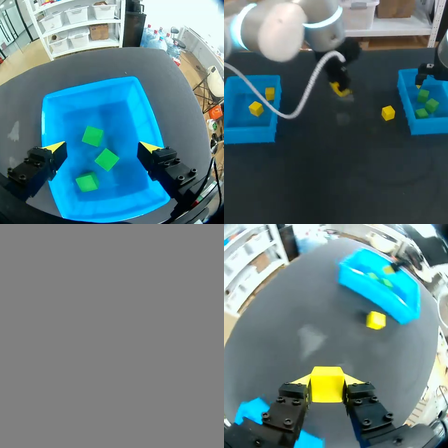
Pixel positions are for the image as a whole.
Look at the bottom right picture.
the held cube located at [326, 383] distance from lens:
91 millimeters
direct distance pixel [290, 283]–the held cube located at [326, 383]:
286 millimeters
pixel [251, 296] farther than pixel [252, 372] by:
748 millimeters
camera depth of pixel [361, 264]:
284 millimeters
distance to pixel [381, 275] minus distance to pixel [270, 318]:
70 millimeters
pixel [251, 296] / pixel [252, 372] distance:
1393 millimeters
